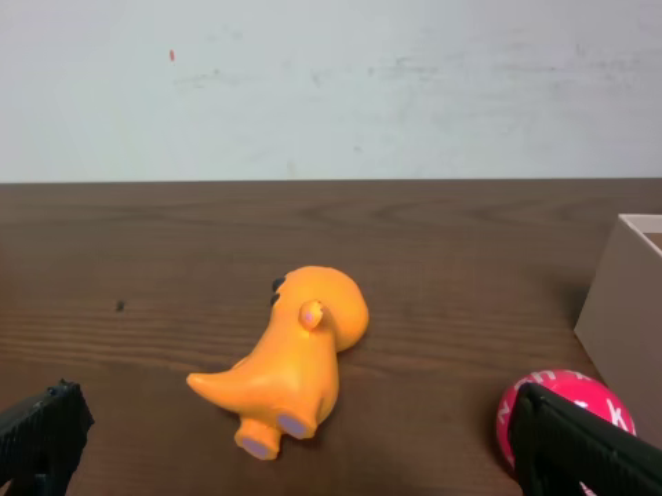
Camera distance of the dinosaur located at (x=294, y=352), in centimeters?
Approx. 25.3 cm
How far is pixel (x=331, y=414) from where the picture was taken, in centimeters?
Approx. 29.3 cm
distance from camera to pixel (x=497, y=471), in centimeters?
Approx. 26.4 cm
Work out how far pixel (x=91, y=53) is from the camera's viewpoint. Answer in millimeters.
Approx. 527 mm
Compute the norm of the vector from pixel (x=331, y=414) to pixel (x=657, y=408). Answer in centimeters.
Approx. 19.0 cm
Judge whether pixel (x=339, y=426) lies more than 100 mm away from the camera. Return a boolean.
True
